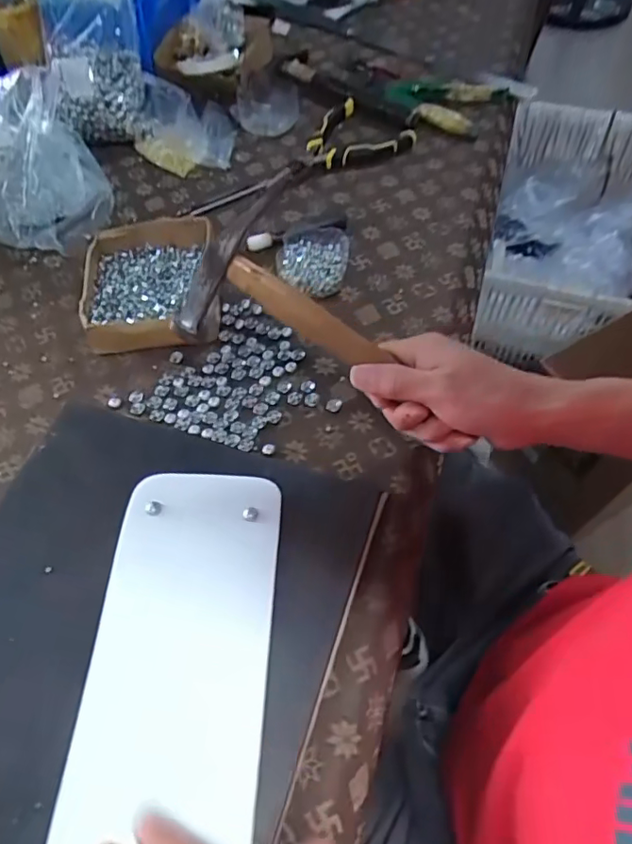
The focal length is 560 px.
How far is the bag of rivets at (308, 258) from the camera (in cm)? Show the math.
Endpoints: (275, 262), (348, 262)
True size ~ 7.6 cm
Size in pixels = 348 - 275 = 73 px
Depth = focal length * true size / size in pixels = 560 * 7.6 / 73 = 58.3 cm
